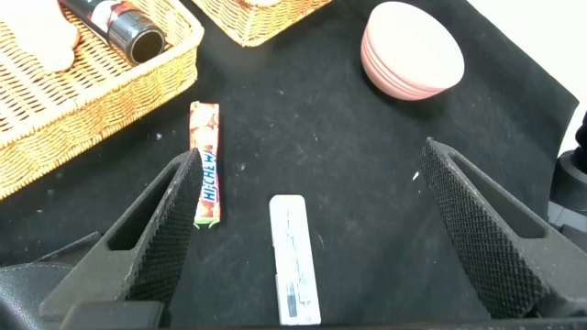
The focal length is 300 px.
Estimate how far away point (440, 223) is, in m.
0.368
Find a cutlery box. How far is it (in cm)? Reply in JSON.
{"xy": [293, 259], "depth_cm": 27.8}
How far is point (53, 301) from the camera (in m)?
0.064
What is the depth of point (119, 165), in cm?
27.7
